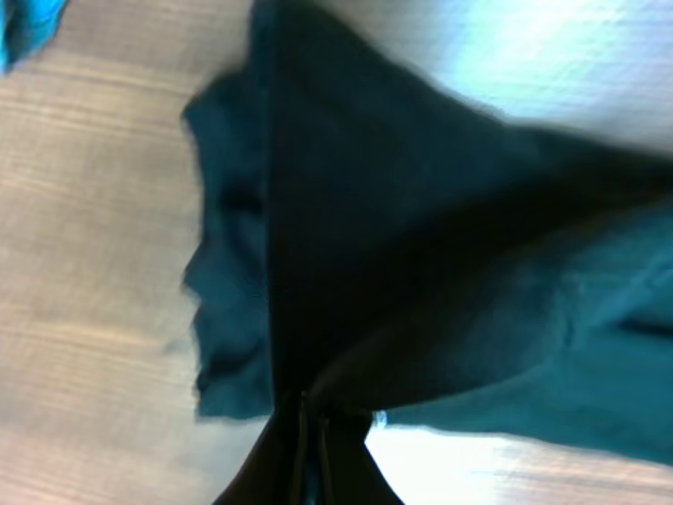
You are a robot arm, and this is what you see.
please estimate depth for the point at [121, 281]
27.3 centimeters
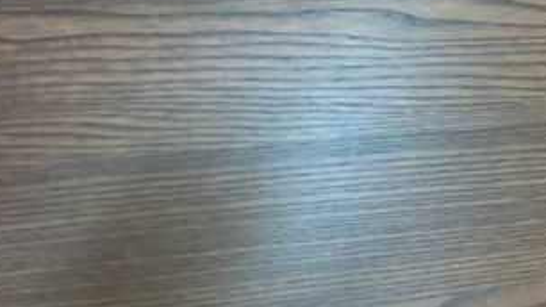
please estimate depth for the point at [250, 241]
30.2 centimeters
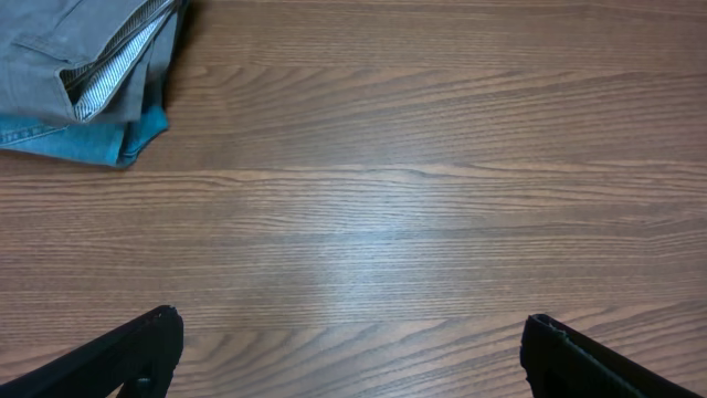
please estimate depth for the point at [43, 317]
32.3 centimeters
